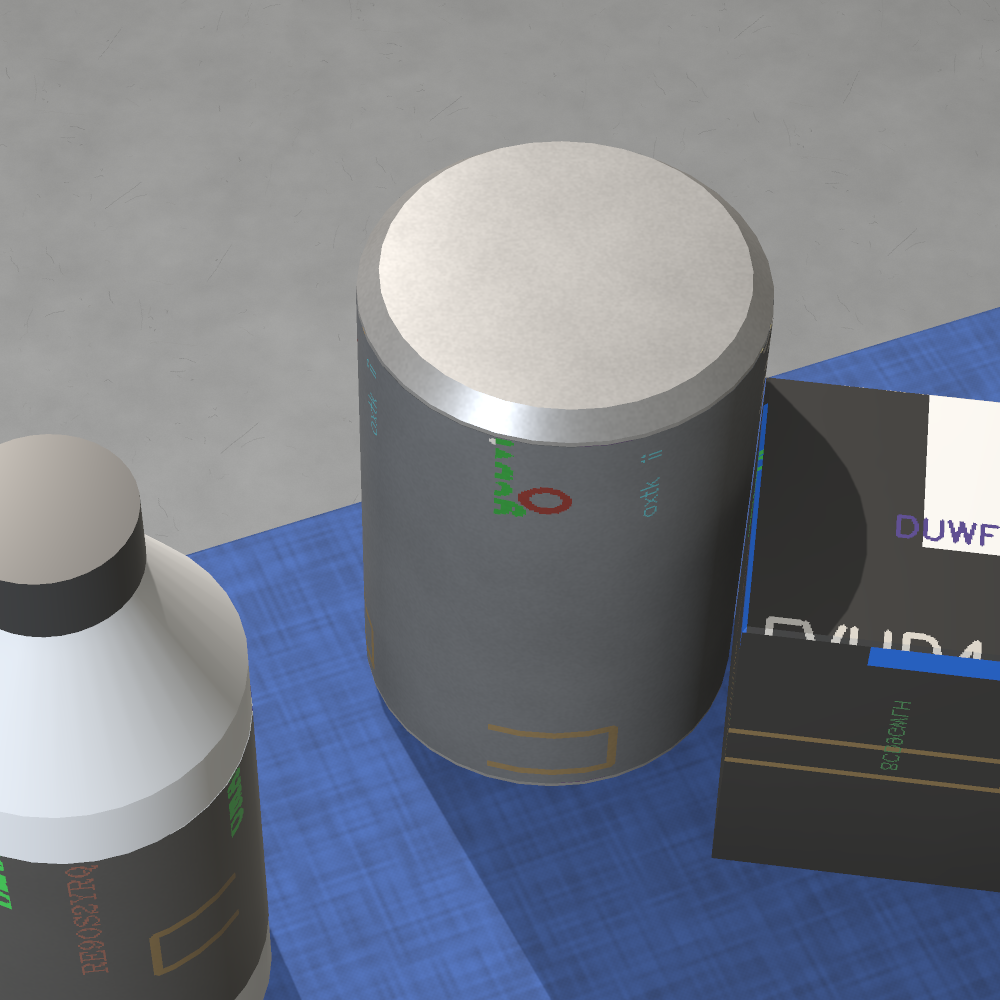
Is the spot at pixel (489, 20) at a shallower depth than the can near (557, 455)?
Nope

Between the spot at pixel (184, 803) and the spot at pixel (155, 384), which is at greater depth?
The spot at pixel (155, 384)

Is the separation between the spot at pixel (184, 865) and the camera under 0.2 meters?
Nope

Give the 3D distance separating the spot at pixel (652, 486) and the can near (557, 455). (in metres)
0.021 meters

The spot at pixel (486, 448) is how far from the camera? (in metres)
0.496 meters

